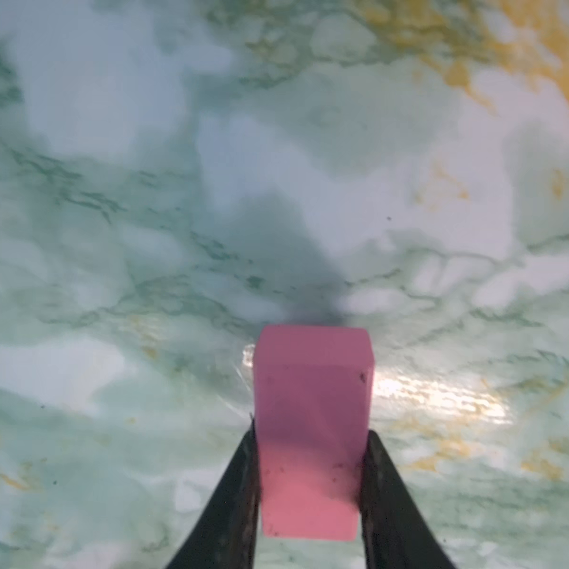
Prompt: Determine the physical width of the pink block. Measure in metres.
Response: approx. 0.028 metres

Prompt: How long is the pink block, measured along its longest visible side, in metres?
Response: approx. 0.059 metres

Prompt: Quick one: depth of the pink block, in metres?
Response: approx. 0.072 metres

